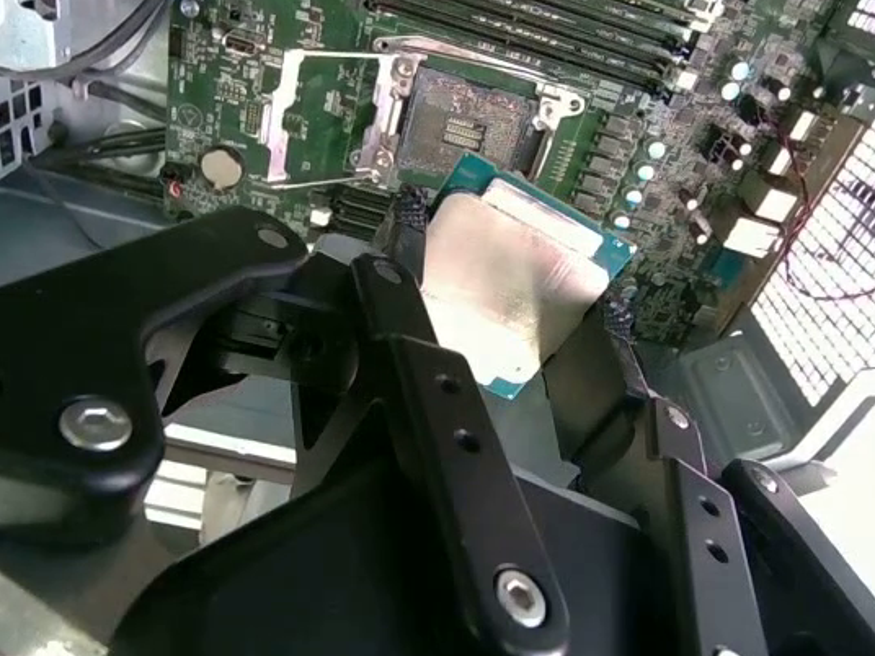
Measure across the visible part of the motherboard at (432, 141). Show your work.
Real size ~ 29.9 cm
Opposite edges: (167, 141), (769, 141)
Apparent size = 769 - 167 = 602 px
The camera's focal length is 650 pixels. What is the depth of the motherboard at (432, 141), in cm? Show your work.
Depth = focal length * real size / apparent size = 650 * 29.9 / 602 = 32.3 cm
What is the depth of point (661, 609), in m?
0.076
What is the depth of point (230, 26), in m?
0.292
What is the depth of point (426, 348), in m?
0.092
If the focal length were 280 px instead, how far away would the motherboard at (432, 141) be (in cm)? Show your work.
Depth = focal length * real size / apparent size = 280 * 29.9 / 602 = 13.9 cm
